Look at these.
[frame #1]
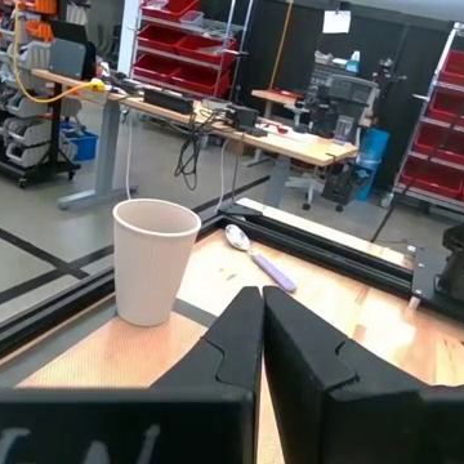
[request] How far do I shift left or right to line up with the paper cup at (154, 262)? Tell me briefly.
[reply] Roughly 76 mm to the left.
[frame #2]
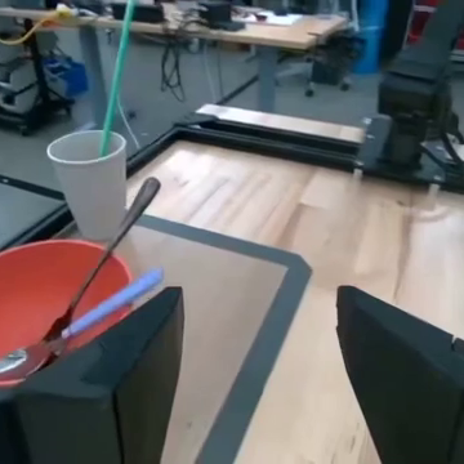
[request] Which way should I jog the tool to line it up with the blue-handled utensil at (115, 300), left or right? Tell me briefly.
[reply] Confirmed: left.
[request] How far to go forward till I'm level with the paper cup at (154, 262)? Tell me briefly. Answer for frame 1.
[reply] 250 mm ahead.
